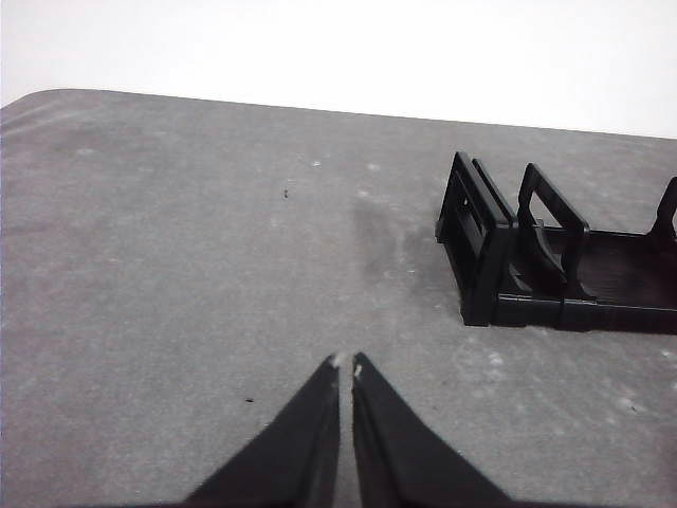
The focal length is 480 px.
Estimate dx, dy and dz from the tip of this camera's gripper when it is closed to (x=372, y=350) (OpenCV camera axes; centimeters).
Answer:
(1.5, 3.0, 17.3)

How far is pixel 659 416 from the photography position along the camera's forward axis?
0.28 metres

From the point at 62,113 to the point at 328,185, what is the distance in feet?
1.18

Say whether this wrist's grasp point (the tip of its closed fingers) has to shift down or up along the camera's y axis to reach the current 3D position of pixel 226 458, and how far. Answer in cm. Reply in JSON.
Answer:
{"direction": "down", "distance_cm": 6.6}

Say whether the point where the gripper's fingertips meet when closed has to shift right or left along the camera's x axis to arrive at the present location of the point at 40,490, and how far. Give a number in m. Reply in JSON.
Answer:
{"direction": "left", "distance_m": 0.132}

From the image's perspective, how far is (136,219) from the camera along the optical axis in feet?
1.31

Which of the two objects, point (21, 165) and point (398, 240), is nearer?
point (398, 240)

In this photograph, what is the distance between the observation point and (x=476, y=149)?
62.6cm

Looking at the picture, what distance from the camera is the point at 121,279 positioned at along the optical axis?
0.33 meters

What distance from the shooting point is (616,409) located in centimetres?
27.6

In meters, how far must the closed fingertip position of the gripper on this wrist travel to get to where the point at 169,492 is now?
0.14

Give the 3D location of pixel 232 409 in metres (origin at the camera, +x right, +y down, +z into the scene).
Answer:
(-0.059, 0.080, 0.250)

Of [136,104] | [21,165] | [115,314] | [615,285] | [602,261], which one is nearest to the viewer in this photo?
[115,314]

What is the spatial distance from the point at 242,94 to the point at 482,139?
347 millimetres

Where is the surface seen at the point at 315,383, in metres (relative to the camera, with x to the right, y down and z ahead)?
(-0.007, 0.028, 0.104)

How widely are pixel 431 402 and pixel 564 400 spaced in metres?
0.08

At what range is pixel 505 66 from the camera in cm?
68.5

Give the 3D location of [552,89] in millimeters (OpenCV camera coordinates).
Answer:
(301, -241, 706)

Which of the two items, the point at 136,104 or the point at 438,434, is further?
the point at 136,104

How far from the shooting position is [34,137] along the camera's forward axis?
0.52 metres

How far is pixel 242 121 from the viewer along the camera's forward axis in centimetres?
63.1

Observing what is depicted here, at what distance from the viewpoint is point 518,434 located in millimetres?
255

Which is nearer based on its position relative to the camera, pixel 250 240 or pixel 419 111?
pixel 250 240

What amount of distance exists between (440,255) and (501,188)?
0.18 m

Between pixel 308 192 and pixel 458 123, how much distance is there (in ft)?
1.14

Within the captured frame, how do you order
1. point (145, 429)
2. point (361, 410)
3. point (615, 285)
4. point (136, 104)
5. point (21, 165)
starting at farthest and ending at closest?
1. point (136, 104)
2. point (21, 165)
3. point (615, 285)
4. point (145, 429)
5. point (361, 410)

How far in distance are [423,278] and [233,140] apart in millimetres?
321
